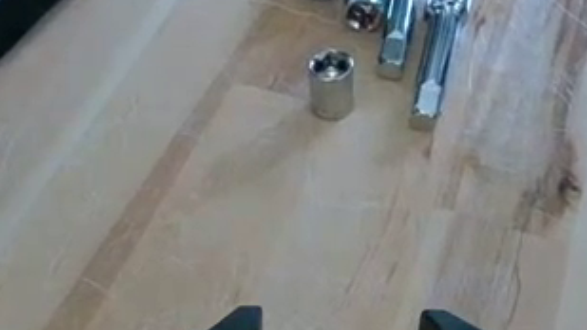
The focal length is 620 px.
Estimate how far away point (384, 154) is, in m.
0.218
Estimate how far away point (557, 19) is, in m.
0.245
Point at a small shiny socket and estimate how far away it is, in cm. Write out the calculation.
Pixel: (331, 65)
Endpoints: (331, 50), (331, 120)
Size in the image = 120 - 50 = 70 px
Physical size ≈ 2.5 cm
Depth = focal length * physical size / size in the image = 620 * 2.5 / 70 = 22.1 cm
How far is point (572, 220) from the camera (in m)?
0.198
